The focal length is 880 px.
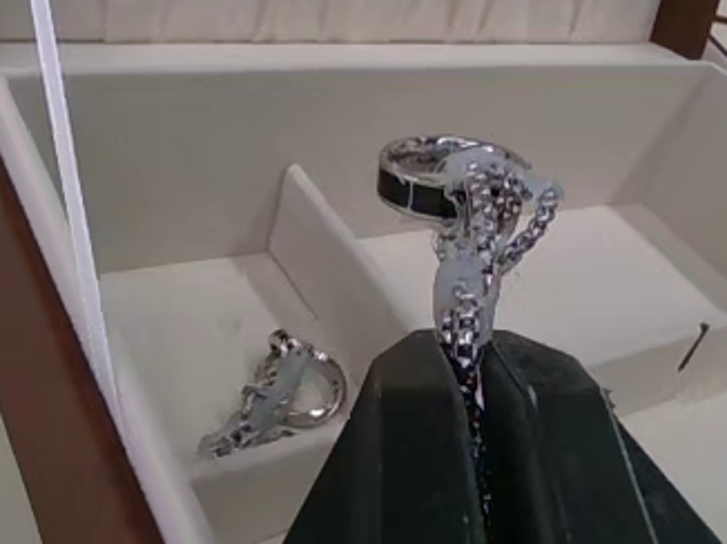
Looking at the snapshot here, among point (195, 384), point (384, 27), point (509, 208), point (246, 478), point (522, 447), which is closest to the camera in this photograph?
point (522, 447)

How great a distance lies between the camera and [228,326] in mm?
208

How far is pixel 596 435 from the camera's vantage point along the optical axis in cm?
7.3

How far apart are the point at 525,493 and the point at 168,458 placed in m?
0.055

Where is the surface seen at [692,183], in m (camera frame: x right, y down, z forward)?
(0.107, -0.028, 0.283)

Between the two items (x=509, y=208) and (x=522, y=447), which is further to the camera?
(x=509, y=208)

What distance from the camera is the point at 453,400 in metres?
0.080

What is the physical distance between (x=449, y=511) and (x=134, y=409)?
0.199ft

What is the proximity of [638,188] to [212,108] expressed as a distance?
0.161 m

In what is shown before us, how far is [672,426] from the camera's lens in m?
0.220

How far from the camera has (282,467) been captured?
15.0 centimetres

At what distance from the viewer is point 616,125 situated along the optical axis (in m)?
0.272

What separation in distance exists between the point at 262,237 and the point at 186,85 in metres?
0.050

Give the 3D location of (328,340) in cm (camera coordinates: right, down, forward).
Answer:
(-0.8, 1.6, 20.8)

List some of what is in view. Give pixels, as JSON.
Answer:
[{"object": "chain", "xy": [471, 221]}]

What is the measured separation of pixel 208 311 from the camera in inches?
8.28

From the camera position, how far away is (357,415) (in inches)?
3.22

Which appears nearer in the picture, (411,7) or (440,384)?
(440,384)
